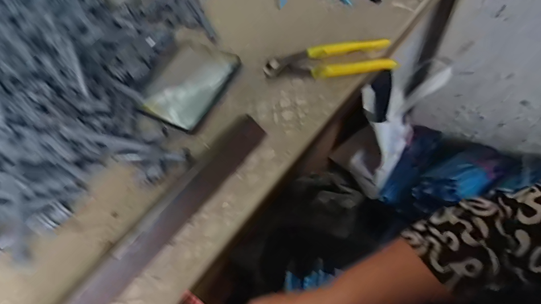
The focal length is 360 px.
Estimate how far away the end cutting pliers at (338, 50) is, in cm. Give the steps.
Opposite edges: (264, 72), (392, 59)
Real size parallel to the image plane ≈ 16.9 cm
Apparent size = √((392 − 264)² + (72 − 59)²) = 129 px
Distance from the camera = focal length × real size / apparent size = 360 × 16.9 / 129 = 47.2 cm
